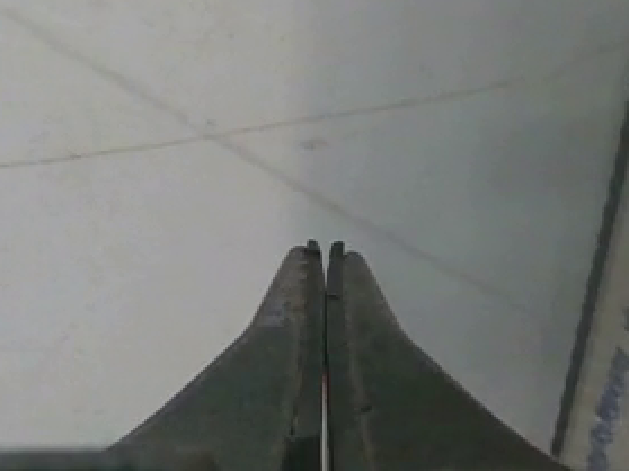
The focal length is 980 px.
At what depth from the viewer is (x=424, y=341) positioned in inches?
9.74

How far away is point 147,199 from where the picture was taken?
209 millimetres

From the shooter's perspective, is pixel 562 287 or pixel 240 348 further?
pixel 562 287

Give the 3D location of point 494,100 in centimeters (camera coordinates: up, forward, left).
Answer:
(3.2, 22.8, -4.3)

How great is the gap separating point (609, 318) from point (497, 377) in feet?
0.276

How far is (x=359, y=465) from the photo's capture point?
71 mm

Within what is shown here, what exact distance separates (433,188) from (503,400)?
0.221 ft

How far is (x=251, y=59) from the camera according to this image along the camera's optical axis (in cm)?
20.5

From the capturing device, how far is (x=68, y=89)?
19.4cm

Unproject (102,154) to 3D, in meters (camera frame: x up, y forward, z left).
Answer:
(0.017, 0.202, 0.044)

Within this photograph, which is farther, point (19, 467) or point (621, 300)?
point (621, 300)

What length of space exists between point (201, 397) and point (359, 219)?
5.52 inches

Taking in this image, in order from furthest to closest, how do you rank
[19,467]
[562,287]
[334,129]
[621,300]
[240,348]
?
[562,287]
[334,129]
[621,300]
[240,348]
[19,467]

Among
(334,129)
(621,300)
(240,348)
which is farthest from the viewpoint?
(334,129)

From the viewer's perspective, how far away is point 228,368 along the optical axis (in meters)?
0.097

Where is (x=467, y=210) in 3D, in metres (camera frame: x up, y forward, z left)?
(0.006, 0.238, -0.038)

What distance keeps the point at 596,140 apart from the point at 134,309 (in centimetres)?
12.1

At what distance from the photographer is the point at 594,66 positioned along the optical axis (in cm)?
23.5

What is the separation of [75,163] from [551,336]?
5.29 inches

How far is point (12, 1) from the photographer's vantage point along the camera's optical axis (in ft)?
0.604

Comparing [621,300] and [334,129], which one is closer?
[621,300]

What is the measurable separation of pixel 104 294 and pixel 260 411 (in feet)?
0.438

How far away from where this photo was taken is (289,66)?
0.683 feet
